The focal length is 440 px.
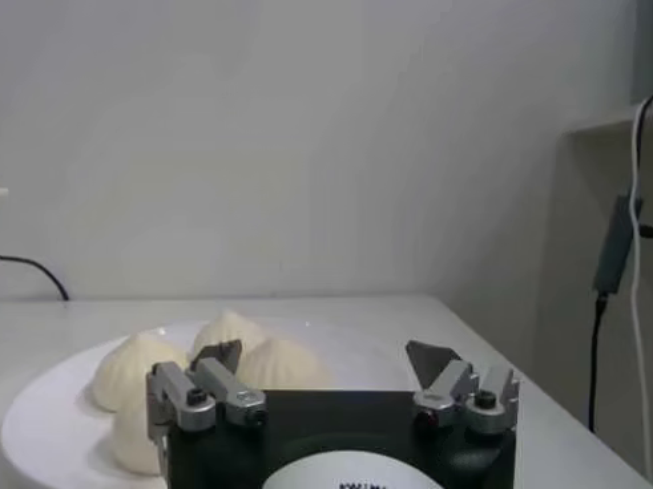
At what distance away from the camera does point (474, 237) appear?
2.311 ft

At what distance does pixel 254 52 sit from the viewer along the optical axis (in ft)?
2.083

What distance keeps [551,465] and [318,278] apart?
17.99 inches

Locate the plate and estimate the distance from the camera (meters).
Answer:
(48, 420), 0.315 meters

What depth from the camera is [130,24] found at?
0.629 metres

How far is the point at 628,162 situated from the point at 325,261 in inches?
19.20

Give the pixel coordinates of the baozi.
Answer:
(141, 367)

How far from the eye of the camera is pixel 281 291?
71.8 cm

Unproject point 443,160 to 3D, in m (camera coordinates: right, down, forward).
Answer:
(0.179, -0.130, 0.678)

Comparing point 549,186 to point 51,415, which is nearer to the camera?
point 51,415

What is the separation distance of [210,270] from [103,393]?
370 mm

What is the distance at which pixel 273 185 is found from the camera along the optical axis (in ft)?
2.230

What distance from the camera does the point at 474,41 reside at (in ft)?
2.084

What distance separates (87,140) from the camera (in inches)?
25.86

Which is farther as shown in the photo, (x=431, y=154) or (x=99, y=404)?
(x=431, y=154)

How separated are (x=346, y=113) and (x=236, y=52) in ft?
0.612

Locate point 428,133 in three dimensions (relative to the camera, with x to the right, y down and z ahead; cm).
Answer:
(15.4, -16.8, 66.8)

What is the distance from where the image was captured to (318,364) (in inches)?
13.96
